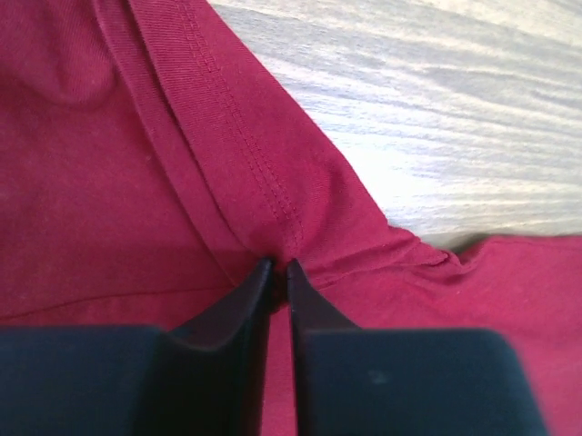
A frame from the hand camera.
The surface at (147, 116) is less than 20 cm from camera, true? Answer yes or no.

Yes.

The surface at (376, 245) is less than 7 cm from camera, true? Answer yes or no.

No.

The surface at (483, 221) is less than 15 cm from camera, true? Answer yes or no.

No.

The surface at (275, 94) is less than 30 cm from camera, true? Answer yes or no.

Yes.

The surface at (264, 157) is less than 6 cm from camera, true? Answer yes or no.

No.

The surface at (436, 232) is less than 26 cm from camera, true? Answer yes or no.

Yes.

